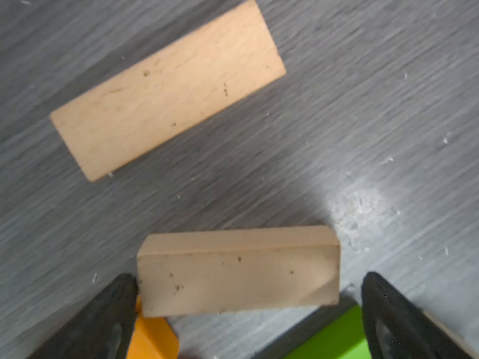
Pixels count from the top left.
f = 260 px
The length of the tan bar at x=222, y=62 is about 0.074 m.
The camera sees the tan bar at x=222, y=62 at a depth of 0.083 m.
